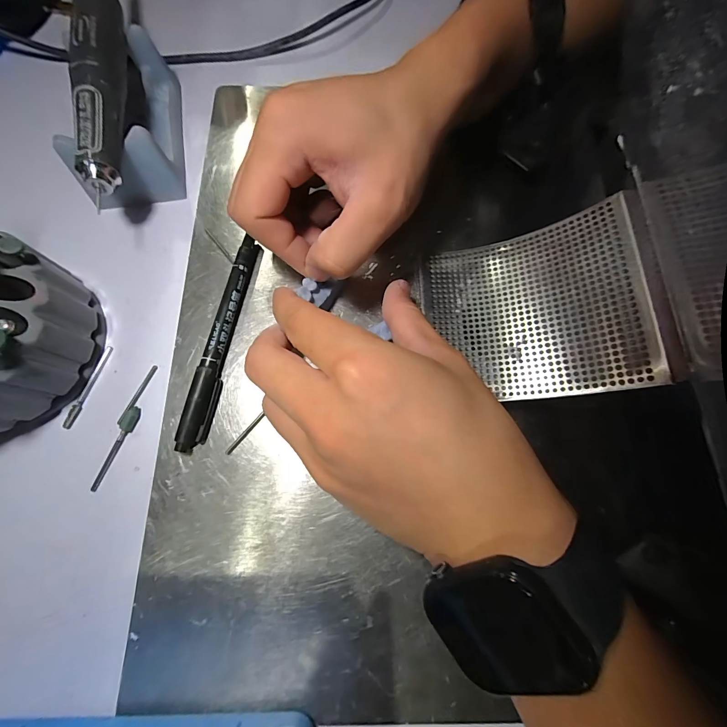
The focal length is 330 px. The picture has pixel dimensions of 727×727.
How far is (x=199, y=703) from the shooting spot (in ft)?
0.507

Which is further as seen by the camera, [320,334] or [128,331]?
[128,331]

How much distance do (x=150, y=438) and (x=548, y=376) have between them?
0.720 feet

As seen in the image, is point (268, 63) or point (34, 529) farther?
point (268, 63)

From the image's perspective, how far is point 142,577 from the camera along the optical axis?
168mm

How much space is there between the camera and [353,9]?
275 millimetres

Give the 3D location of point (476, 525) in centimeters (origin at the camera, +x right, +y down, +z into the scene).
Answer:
(3.8, 5.5, 11.2)

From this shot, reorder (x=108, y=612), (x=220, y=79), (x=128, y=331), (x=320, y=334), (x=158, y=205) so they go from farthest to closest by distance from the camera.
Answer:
(x=220, y=79) > (x=158, y=205) > (x=128, y=331) > (x=108, y=612) > (x=320, y=334)

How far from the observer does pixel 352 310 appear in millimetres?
210

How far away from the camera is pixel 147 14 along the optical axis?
29.9cm

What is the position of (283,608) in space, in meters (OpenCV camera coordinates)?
(-0.039, 0.121, 0.165)

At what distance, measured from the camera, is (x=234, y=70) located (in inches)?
10.52

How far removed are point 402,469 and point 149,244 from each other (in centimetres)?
21.9

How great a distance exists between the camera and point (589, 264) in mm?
173

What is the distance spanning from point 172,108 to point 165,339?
0.177 metres

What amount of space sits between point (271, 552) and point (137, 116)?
30.2cm

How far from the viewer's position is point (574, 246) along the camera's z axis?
17.9 centimetres

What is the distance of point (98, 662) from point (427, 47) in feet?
1.118

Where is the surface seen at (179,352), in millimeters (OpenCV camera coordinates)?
(-111, -6, 201)

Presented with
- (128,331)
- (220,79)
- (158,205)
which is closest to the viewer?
(128,331)

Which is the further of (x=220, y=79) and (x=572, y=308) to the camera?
(x=220, y=79)

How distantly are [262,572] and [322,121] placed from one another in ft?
0.703

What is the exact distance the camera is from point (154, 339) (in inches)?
7.99
